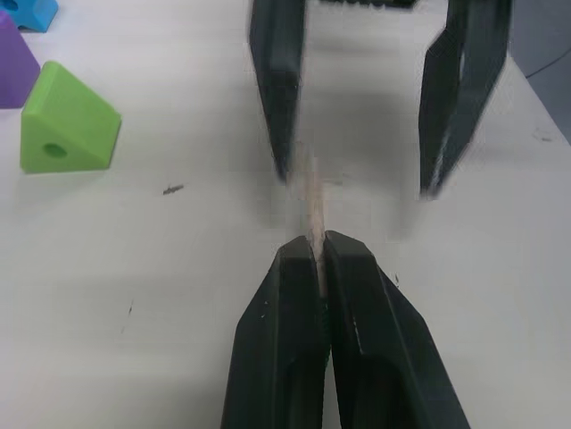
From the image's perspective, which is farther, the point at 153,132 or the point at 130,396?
the point at 153,132

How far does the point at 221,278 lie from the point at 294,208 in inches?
1.32

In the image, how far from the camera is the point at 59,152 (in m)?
0.12

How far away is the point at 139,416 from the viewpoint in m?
0.08

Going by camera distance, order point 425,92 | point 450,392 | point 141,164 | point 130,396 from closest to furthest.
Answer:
point 450,392 < point 130,396 < point 425,92 < point 141,164

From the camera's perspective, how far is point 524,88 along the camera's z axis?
0.526 ft

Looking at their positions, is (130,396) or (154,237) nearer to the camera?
(130,396)

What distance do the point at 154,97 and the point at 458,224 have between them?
135 mm

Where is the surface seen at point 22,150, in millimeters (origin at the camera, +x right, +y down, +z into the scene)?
(-91, -22, 120)

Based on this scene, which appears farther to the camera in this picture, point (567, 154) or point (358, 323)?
point (567, 154)

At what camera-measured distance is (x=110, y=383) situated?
8.7cm

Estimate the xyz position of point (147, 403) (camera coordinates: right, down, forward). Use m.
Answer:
(-0.034, 0.046, 0.085)

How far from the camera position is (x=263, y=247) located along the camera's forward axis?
110mm

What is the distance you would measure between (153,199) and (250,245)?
0.04m

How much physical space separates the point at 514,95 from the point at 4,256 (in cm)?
21.0

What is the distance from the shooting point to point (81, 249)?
0.11 metres

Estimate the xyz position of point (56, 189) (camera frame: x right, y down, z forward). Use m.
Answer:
(-0.083, -0.009, 0.125)

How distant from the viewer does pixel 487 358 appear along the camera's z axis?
9.1 centimetres

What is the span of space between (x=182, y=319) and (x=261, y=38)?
0.260 ft

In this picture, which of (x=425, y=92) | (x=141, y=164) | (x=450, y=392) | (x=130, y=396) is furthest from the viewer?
(x=141, y=164)

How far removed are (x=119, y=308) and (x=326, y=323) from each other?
0.205 ft

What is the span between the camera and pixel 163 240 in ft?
0.37

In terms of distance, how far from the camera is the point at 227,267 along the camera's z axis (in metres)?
0.11
